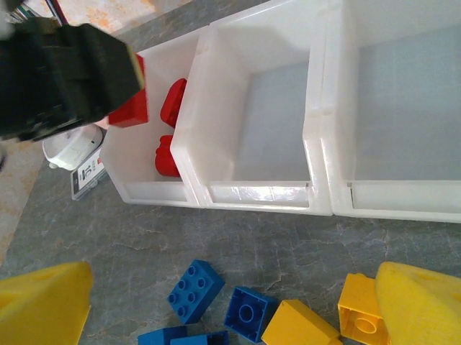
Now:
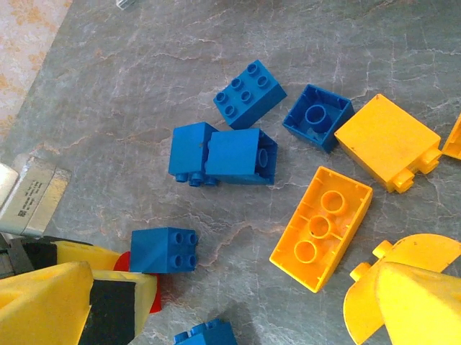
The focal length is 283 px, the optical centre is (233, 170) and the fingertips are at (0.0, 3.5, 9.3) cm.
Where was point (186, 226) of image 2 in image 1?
out of view
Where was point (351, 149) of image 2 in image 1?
out of view
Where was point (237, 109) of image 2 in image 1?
[187, 309]
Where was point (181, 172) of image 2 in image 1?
out of view
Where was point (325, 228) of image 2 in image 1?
out of view
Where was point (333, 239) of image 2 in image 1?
out of view
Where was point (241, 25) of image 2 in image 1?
[178, 217]
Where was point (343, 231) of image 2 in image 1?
out of view
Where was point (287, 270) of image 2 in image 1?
out of view
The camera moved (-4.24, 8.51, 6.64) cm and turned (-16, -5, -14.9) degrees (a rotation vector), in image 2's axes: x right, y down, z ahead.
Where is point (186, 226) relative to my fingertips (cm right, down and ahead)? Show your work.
In image 1: out of view, so can't triangulate
Depth: about 23.4 cm
Right of the camera = (x - centre x) * depth / focal length = (186 - 233) * 23.4 / 283 = -3.9 cm
Down from the camera = (y - centre y) * depth / focal length = (226 - 170) * 23.4 / 283 = 4.6 cm
Offset = (right, down, depth) - fingertips = (-3.9, 4.6, 23.4) - (0.0, 3.5, 9.3) = (-3.9, 1.1, 14.1) cm
If I closed now, would that point be between the fingertips? no
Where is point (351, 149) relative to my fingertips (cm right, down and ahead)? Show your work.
In image 1: out of view, so can't triangulate
Depth: about 15.0 cm
Right of the camera = (x - centre x) * depth / focal length = (351 - 233) * 15.0 / 283 = 6.3 cm
Down from the camera = (y - centre y) * depth / focal length = (149 - 170) * 15.0 / 283 = -1.1 cm
Offset = (right, down, depth) - fingertips = (6.3, -1.1, 15.0) - (0.0, 3.5, 9.3) = (6.3, -4.6, 5.7) cm
If I closed now, would that point be between the fingertips? no
